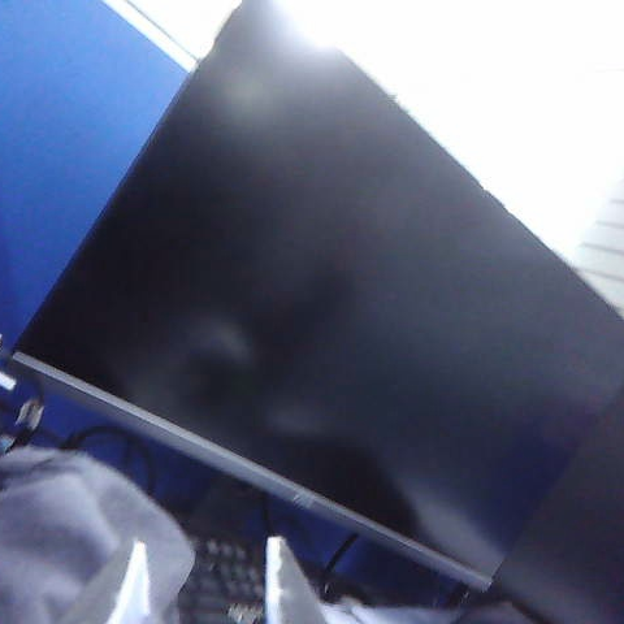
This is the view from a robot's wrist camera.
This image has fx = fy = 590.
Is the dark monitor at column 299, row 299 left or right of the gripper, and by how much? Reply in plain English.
To line the gripper up with the dark monitor at column 299, row 299, it needs to move 1.5 in to the right.
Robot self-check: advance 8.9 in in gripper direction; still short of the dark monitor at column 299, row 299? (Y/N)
Y
